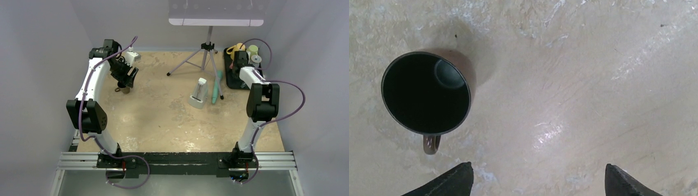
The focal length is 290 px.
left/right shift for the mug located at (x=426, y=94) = Left 11.4 cm.
